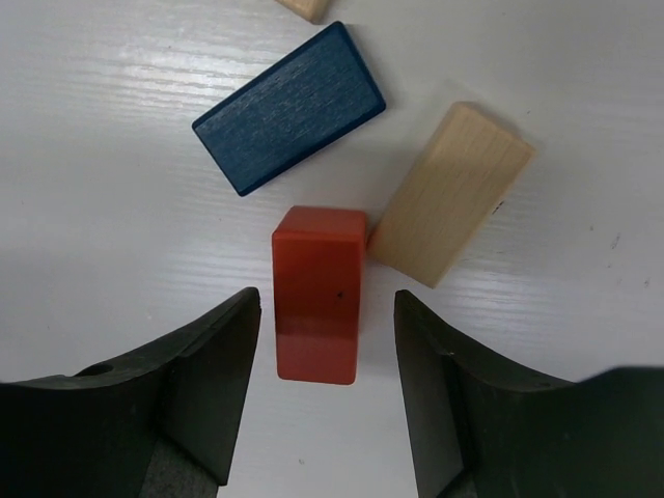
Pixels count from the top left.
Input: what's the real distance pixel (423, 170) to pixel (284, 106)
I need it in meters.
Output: 0.050 meters
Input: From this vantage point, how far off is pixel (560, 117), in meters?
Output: 0.136 meters
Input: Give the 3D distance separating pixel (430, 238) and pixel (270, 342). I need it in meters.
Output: 0.088 meters
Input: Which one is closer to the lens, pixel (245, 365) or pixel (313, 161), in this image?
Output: pixel (245, 365)
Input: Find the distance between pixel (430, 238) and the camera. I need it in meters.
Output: 0.143 meters
